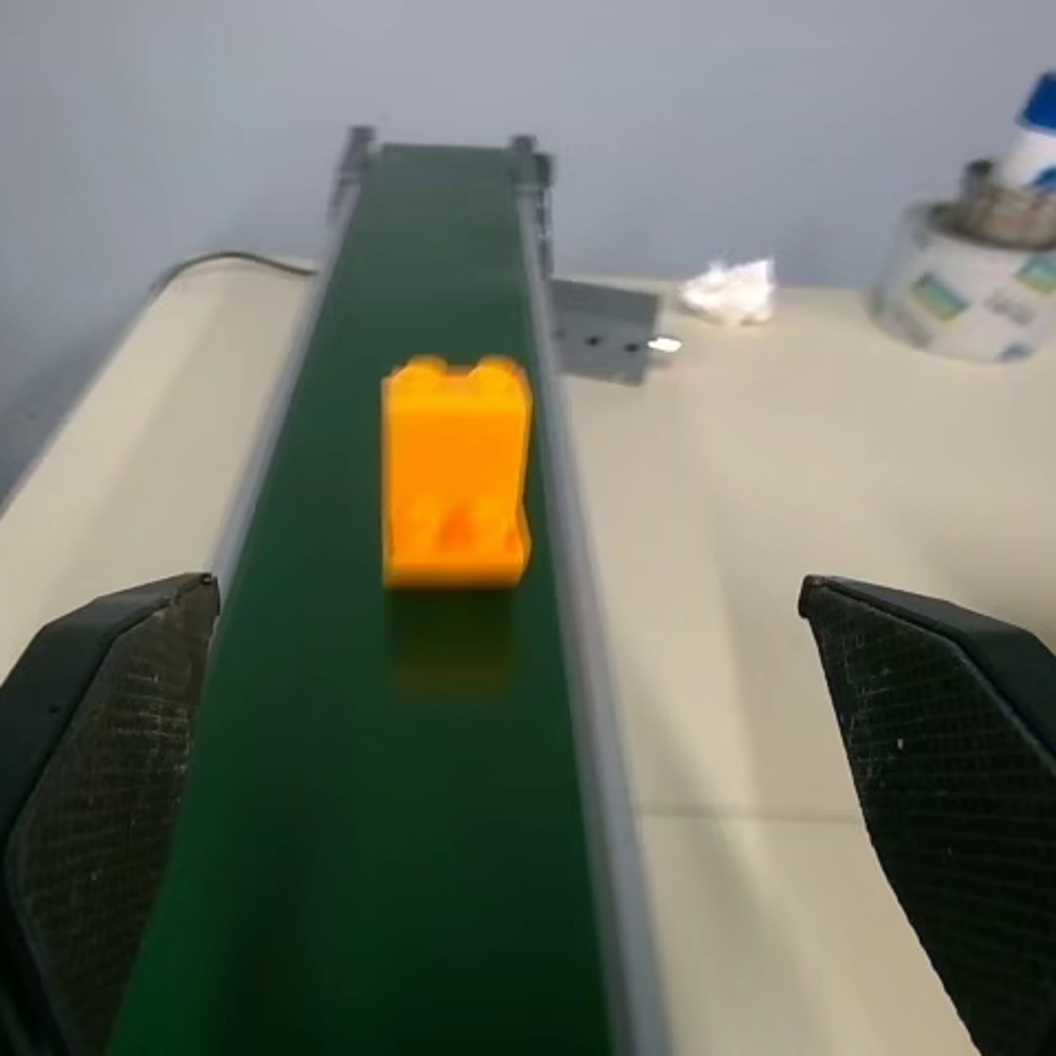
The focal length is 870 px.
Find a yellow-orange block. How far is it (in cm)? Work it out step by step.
Position in the image: (458, 474)
Endpoints: (456, 368), (456, 586)
Span in pixels = 586 − 368 = 218 px
Actual span ≈ 4.8 cm
Distance from the camera = focal length × actual span / span in pixels = 870 × 4.8 / 218 = 19.2 cm
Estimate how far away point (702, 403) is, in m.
0.432
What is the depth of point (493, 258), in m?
0.372
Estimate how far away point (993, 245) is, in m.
0.459
